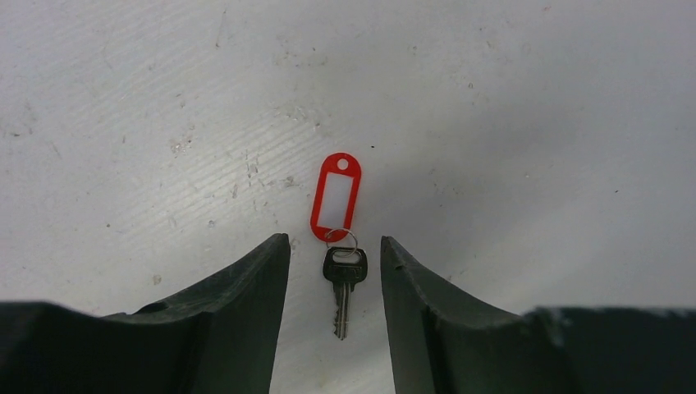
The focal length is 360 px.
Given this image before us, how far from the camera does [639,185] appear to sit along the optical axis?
20.2 cm

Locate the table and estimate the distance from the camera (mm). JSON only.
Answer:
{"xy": [164, 123], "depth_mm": 190}

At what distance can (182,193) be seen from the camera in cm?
19.2

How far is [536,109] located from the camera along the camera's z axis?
0.20 meters

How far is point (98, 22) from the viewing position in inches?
7.30

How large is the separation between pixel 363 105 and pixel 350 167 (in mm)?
34

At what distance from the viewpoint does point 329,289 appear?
199mm

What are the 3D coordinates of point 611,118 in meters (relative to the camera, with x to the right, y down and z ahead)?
(0.151, -0.047, 0.200)

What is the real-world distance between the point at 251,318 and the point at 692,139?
258mm

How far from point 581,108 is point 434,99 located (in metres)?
0.08

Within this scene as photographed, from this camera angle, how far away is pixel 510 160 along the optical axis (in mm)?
199

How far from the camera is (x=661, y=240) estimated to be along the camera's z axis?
205 mm

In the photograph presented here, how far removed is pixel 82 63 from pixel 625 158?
0.998ft

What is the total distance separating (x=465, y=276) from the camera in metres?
0.20

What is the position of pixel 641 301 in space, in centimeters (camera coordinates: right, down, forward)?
(17.4, 5.9, 20.7)
